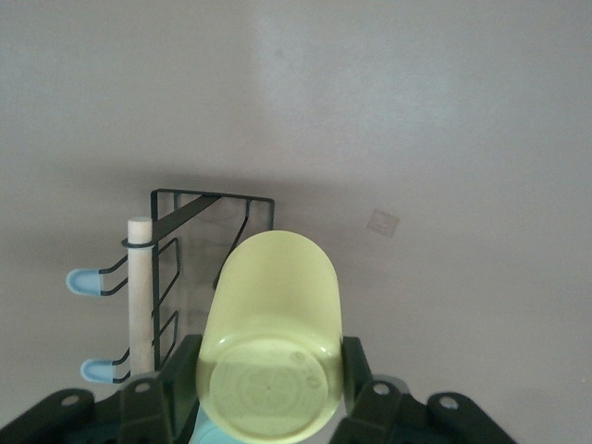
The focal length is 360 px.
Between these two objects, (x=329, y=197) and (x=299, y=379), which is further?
(x=329, y=197)

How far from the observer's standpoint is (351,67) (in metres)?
0.347

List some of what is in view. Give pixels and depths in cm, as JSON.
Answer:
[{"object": "yellow cup", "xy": [270, 347], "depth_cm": 12.7}]

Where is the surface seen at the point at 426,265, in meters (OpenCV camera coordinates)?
(0.140, 0.045, 0.390)

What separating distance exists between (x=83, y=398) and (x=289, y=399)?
0.222 feet

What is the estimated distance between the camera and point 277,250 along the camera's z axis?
184 mm

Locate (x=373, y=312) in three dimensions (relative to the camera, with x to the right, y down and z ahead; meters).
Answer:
(0.085, 0.101, 0.407)

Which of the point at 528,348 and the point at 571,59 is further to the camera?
the point at 528,348

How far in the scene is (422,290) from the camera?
1.304 feet

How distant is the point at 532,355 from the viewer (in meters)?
0.409

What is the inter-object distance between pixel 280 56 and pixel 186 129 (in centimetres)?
12.0

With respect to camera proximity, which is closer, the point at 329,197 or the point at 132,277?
the point at 132,277

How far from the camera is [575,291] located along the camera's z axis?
38.8 cm

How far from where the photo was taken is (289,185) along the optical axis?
378 millimetres

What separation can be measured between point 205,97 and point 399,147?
7.96 inches

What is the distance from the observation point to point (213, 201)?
0.355m

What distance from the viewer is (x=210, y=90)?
1.178ft
